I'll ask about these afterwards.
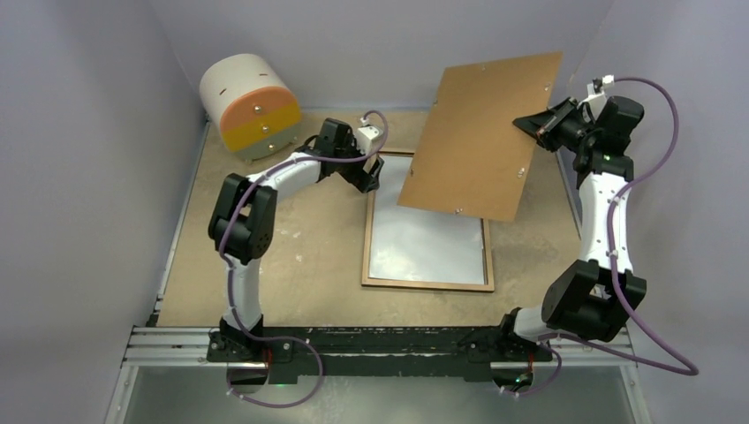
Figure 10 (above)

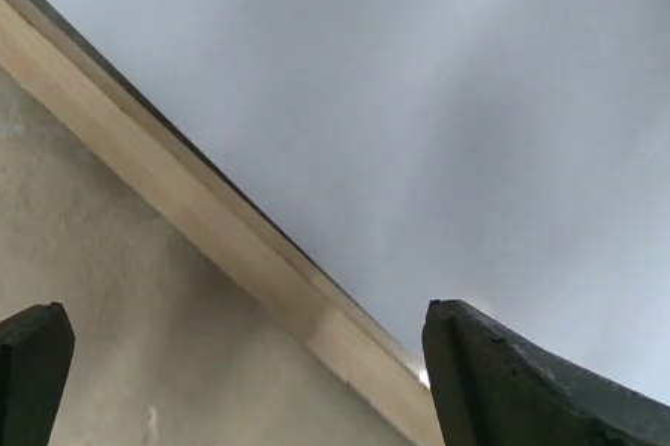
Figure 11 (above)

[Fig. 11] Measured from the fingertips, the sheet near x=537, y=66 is 132 mm away.
